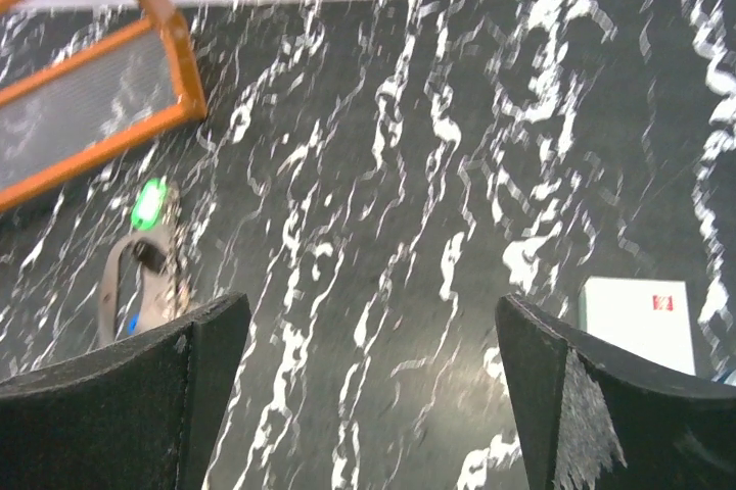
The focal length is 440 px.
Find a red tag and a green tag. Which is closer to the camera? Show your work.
Red tag: pixel (661, 301), depth ≈ 26.6 cm
Green tag: pixel (152, 194), depth ≈ 42.0 cm
Comparison: 26.6 < 42.0
Closer: red tag
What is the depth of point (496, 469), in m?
0.282
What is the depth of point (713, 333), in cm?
28.3
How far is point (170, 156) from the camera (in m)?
0.462
